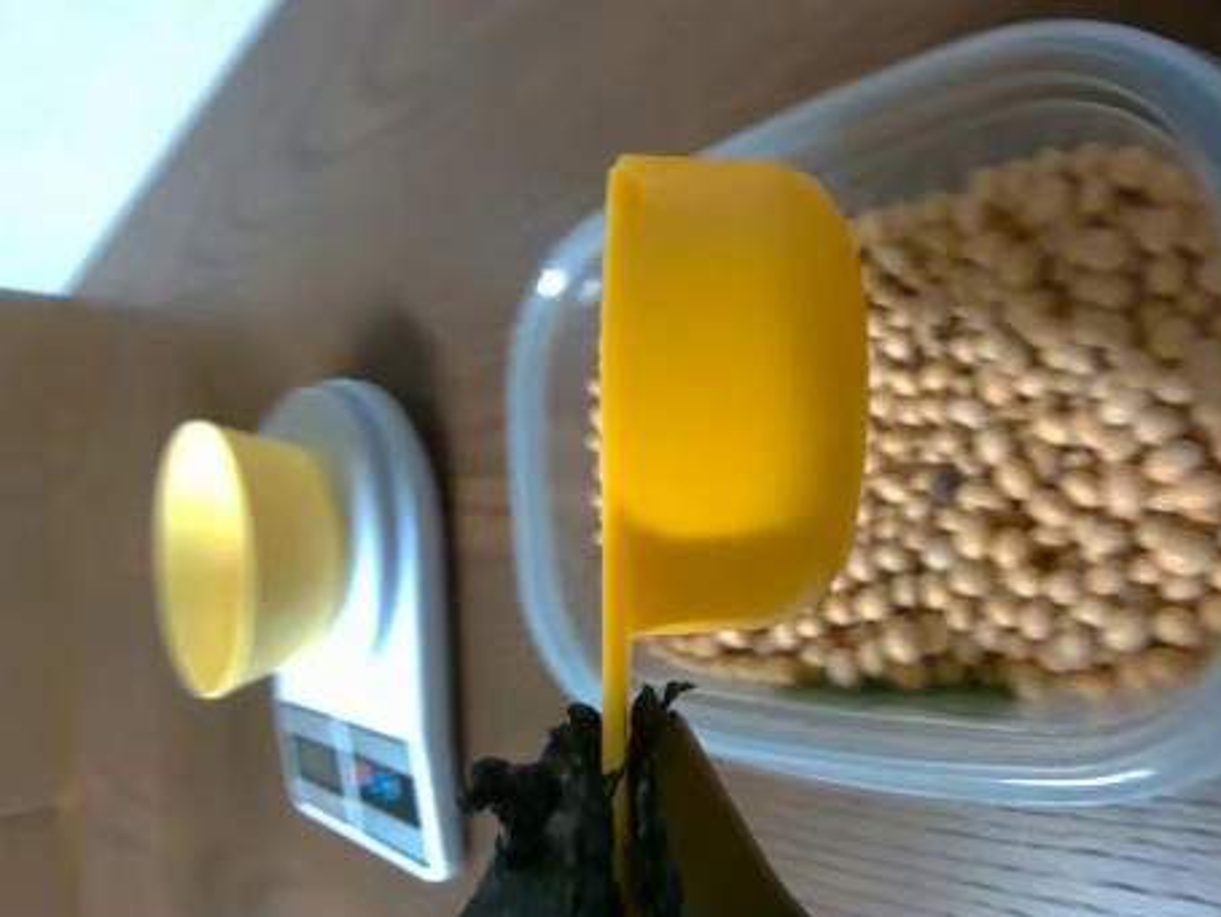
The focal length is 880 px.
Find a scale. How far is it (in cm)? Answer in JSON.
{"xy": [361, 689], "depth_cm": 39.2}
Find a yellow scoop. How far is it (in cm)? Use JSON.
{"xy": [730, 267], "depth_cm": 9.8}
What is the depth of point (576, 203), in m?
0.314
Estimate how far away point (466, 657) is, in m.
0.369
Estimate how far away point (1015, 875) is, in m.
0.199
